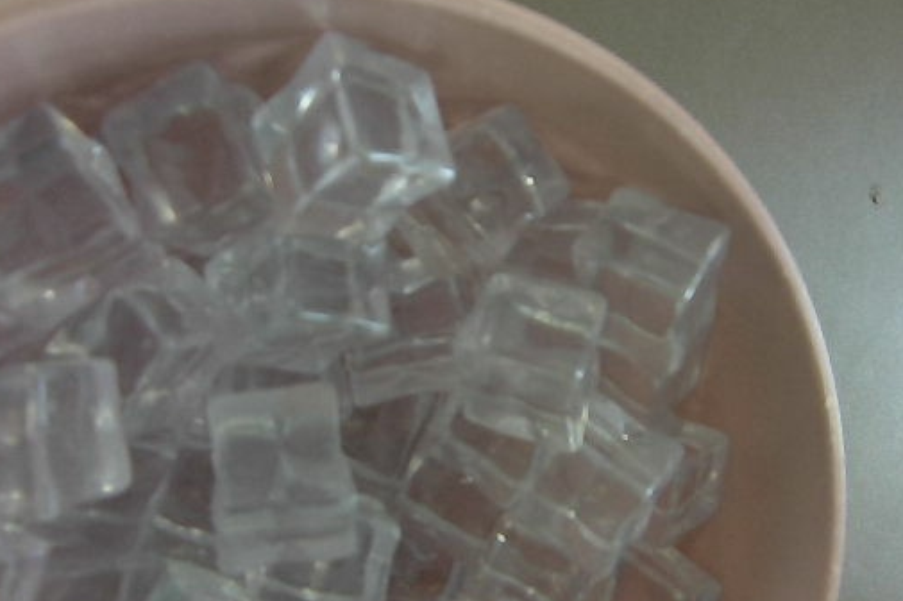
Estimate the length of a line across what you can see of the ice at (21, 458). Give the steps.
Real span ~ 2.4 cm
Edges: (6, 367), (31, 517)
Span in the image = sqrt((31 - 6)**2 + (517 - 367)**2) = 152 px
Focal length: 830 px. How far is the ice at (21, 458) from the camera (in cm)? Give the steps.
Distance from the camera = focal length * real span / span in the image = 830 * 2.4 / 152 = 13.1 cm
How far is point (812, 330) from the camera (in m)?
0.146
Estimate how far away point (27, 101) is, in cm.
11.5
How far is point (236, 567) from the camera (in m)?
0.152
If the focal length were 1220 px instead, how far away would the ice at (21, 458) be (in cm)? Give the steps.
Distance from the camera = focal length * real span / span in the image = 1220 * 2.4 / 152 = 19.3 cm
